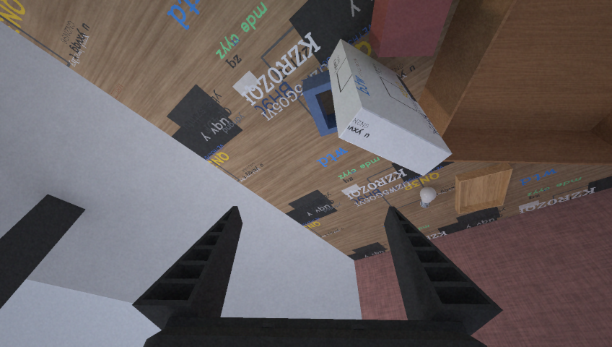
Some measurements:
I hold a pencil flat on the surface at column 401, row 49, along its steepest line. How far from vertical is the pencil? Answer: 90°
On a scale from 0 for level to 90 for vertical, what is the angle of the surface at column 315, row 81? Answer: 90°
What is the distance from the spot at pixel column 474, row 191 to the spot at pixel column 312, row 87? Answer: 393 millimetres
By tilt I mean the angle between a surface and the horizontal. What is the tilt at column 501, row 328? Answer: 90°
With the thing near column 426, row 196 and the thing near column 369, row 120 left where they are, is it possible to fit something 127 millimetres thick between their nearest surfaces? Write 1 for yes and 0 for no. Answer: 1
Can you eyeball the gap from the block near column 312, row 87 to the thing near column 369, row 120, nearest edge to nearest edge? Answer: 5 millimetres
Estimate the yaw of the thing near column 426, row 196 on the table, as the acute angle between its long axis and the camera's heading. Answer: 11°
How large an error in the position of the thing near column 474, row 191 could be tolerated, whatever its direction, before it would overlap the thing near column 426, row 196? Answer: 39 millimetres
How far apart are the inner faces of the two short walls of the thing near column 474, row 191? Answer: 107 millimetres
